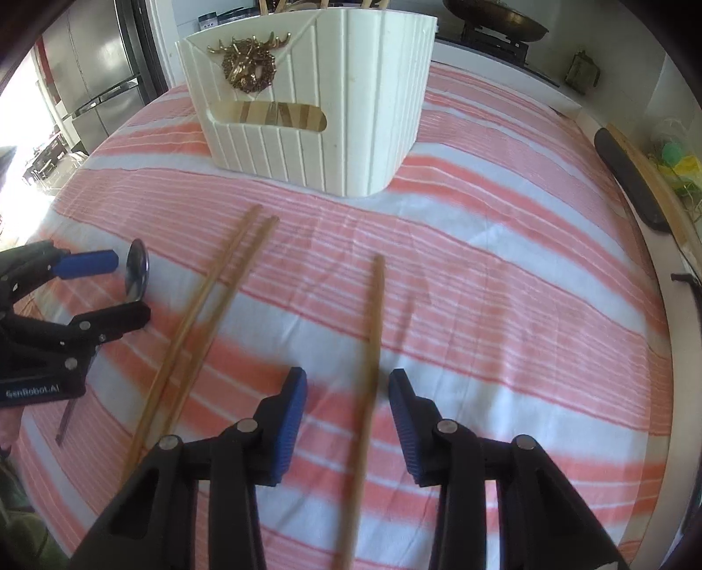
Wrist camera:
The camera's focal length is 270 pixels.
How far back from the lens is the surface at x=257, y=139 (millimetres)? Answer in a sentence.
The depth at the surface at x=257, y=139 is 149 millimeters.

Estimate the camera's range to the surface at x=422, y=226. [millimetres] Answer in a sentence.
The surface at x=422, y=226 sits 163 millimeters from the camera.

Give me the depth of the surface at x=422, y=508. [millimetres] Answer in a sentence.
Seen from the camera, the surface at x=422, y=508 lies at a depth of 97 millimeters.

